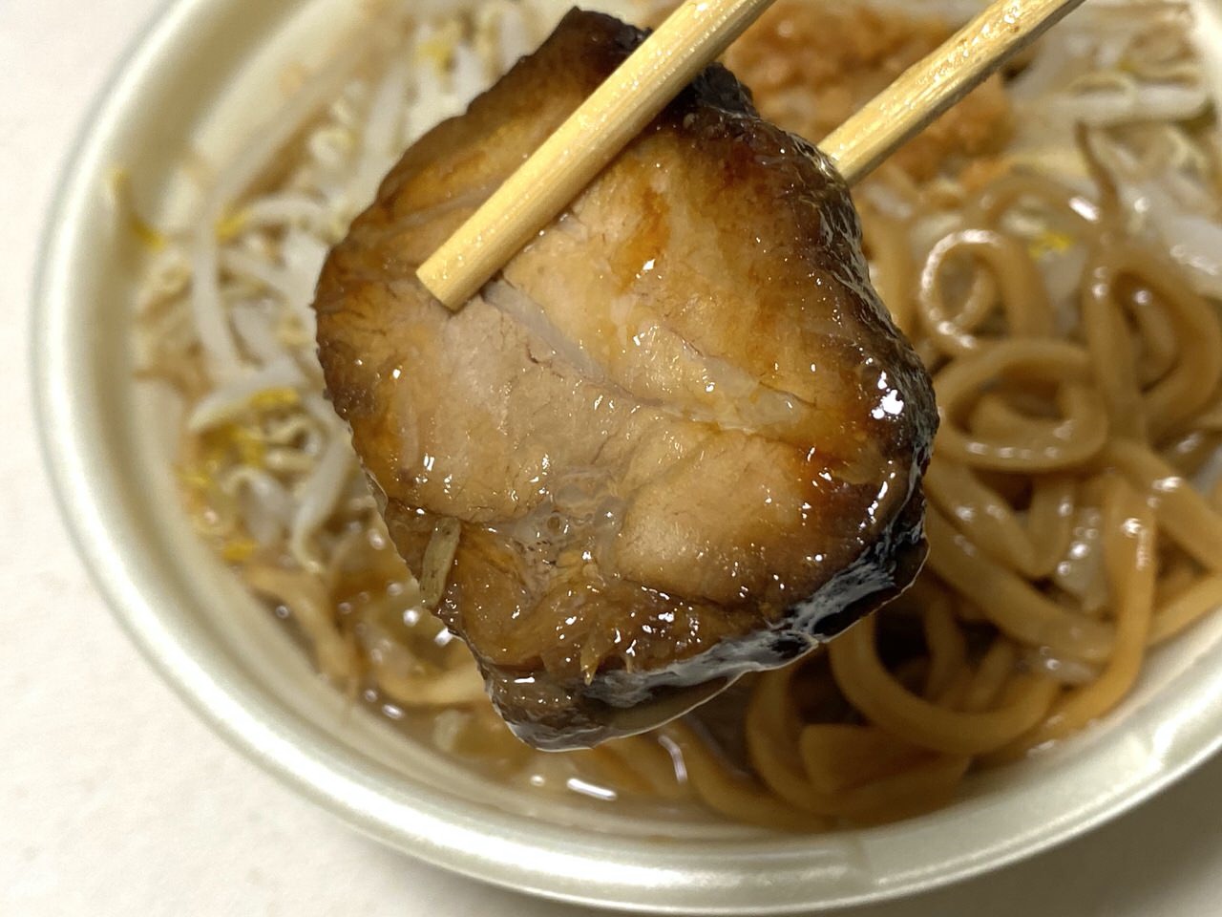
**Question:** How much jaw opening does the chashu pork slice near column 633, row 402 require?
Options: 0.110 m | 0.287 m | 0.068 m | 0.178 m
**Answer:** 0.068 m

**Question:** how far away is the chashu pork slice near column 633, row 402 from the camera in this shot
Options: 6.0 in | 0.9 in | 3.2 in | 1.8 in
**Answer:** 6.0 in

